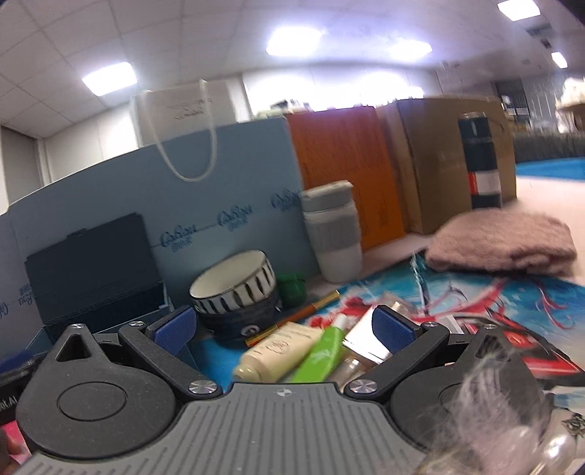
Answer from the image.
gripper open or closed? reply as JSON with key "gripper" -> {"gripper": "open"}
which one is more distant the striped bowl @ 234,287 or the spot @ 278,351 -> The striped bowl.
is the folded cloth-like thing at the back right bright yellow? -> No, it's a brownish-pink colour.
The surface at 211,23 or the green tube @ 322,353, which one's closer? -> The green tube @ 322,353.
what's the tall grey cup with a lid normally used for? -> It's normally used for holding a drink.
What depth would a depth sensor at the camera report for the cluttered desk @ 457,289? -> About 11.5 inches.
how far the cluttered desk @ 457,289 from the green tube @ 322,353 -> About 7.7 inches.
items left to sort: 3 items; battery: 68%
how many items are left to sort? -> 3 items
